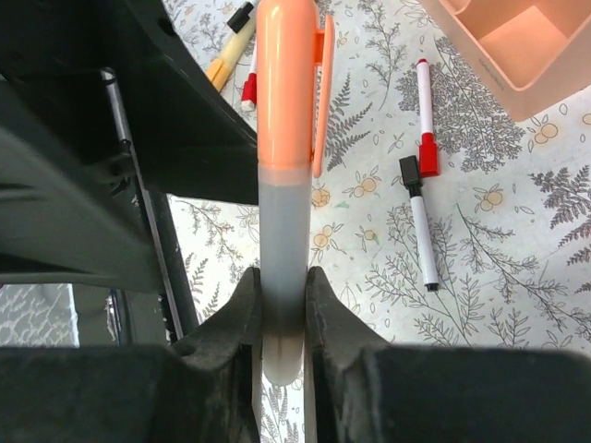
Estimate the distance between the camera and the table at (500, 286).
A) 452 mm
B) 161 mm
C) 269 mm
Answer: C
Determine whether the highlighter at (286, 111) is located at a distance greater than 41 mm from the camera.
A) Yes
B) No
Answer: A
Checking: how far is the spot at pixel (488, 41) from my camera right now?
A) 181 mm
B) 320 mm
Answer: B
